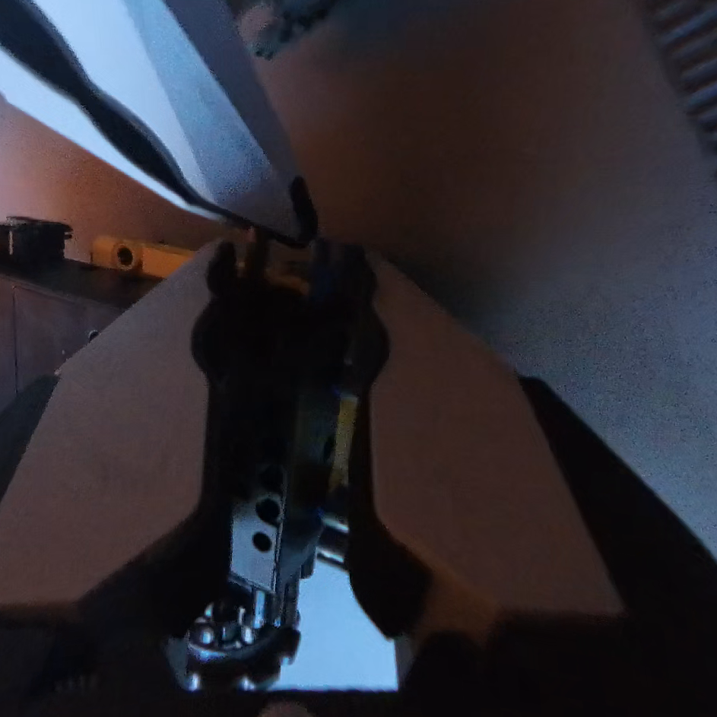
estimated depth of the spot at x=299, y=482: 13.2 centimetres.
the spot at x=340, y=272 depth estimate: 12.8 centimetres.
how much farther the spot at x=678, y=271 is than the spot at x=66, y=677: 7.0 centimetres.
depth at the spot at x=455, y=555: 7.2 centimetres.
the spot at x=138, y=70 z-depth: 8.7 centimetres.
